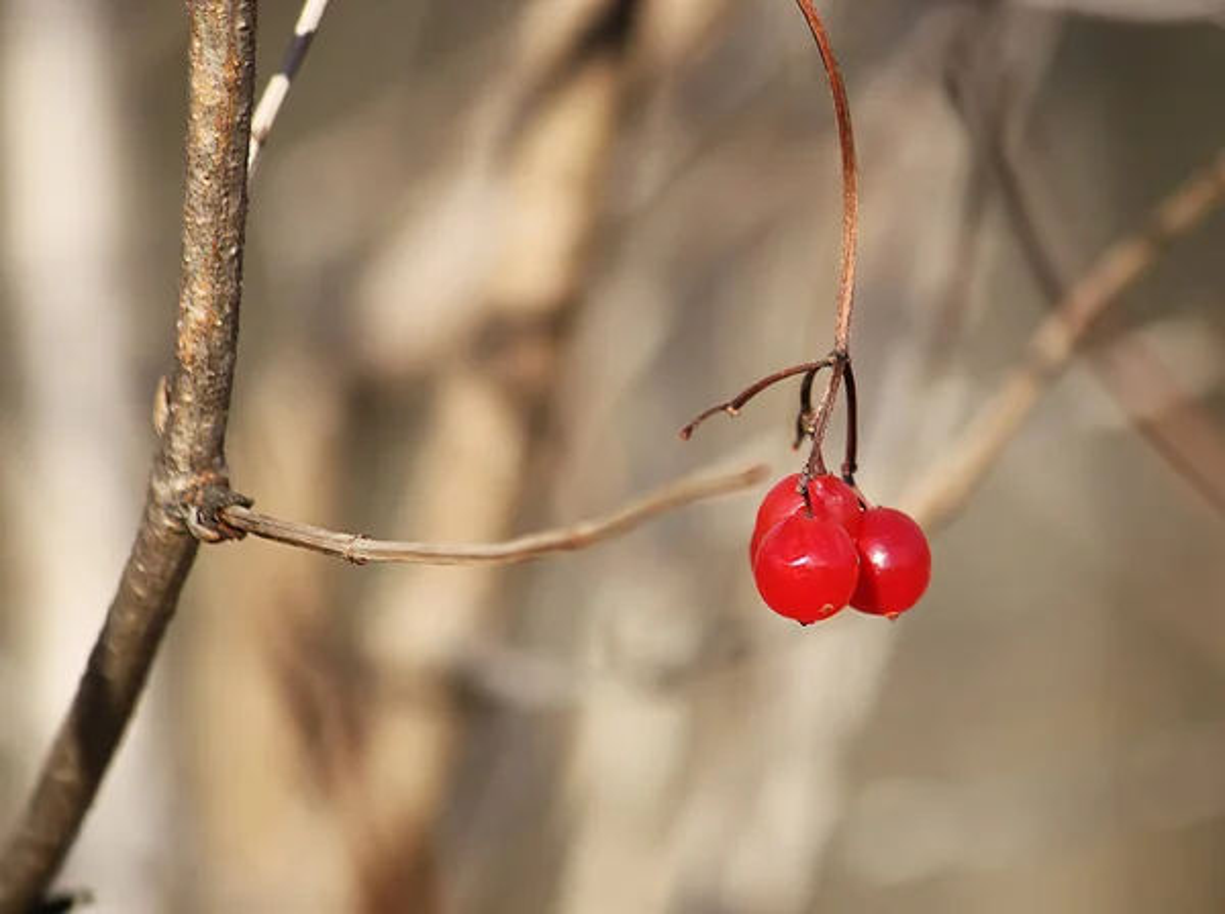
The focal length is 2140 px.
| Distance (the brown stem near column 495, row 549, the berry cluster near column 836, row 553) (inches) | 1 |
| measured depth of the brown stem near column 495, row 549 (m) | 0.16 |
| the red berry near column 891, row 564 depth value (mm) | 182 |
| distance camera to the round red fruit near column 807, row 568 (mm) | 172 |
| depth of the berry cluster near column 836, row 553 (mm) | 174 |
